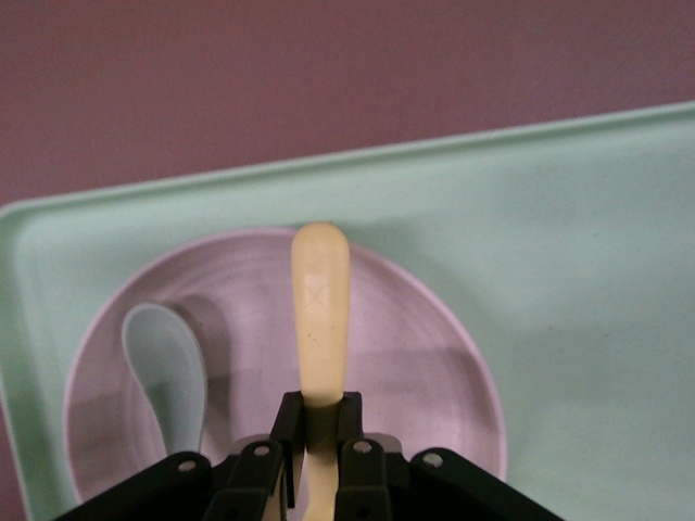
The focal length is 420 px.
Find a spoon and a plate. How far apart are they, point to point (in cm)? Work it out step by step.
Spoon: at (160, 344), depth ≈ 19.0 cm
Plate: at (418, 371), depth ≈ 19.7 cm
Offset in the image plane ≈ 11.9 cm
Depth offset = 19.7 - 19.0 = 0.7 cm
Straight-line distance = √(offset in the image plane² + depth offset²) = √(11.9² + 0.7²) = 11.9 cm
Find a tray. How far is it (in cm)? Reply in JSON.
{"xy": [551, 232], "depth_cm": 18.7}
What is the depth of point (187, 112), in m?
0.199
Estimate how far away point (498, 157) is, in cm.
18.6
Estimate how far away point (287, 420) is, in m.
0.138
